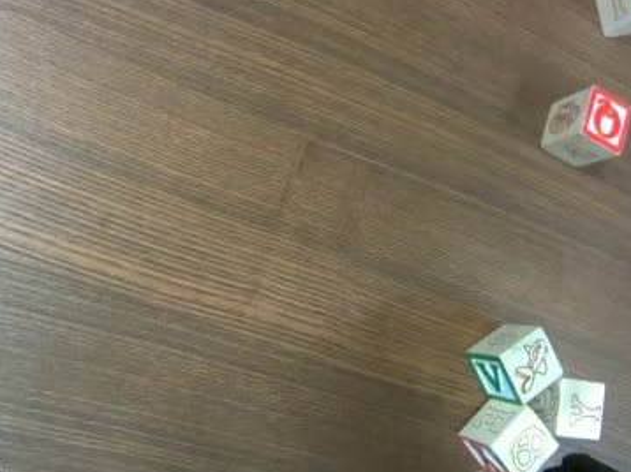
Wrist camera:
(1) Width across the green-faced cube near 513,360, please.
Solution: That'd be about 4 cm.
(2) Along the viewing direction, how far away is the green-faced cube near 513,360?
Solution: I'd say 28 cm.
